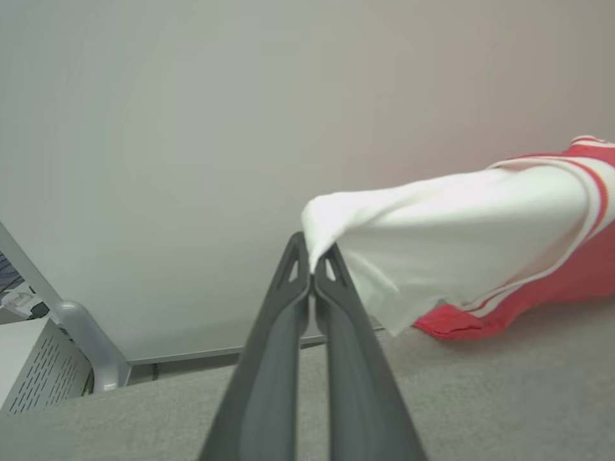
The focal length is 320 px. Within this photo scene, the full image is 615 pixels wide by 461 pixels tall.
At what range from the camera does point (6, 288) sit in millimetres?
816

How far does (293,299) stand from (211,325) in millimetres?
457

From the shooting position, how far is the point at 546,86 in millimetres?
312

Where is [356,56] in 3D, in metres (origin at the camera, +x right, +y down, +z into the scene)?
(0.044, -0.158, 0.277)

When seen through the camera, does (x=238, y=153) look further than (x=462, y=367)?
Yes

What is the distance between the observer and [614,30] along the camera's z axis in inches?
11.16

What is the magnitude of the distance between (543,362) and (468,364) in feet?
0.164

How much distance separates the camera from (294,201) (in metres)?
0.365

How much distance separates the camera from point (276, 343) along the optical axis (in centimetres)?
6.6

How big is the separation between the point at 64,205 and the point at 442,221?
0.391 metres

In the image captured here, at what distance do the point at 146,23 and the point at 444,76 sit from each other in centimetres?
27.1

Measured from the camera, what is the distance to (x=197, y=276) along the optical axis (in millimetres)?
424

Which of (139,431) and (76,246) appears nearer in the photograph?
(139,431)

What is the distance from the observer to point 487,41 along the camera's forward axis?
281mm

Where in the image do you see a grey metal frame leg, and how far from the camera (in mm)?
[83,333], 467 mm

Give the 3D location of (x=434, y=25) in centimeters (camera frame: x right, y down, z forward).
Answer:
(11.2, -18.2, 26.8)

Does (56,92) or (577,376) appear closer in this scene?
(577,376)

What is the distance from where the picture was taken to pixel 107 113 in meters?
0.284
